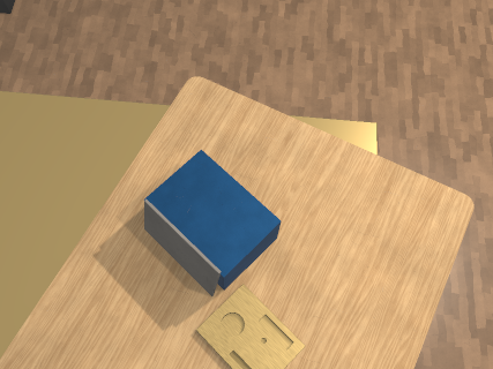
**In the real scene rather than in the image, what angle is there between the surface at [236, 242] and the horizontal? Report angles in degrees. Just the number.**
0

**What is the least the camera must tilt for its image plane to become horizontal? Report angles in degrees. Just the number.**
24

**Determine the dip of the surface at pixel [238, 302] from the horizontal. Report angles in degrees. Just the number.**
0

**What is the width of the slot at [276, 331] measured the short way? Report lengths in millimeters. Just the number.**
13

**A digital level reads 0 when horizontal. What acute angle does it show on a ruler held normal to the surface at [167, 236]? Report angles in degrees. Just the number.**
11

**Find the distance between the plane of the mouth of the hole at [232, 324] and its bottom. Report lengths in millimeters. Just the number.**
5

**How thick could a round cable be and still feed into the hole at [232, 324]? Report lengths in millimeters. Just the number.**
29

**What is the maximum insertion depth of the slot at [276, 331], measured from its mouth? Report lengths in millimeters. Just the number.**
5

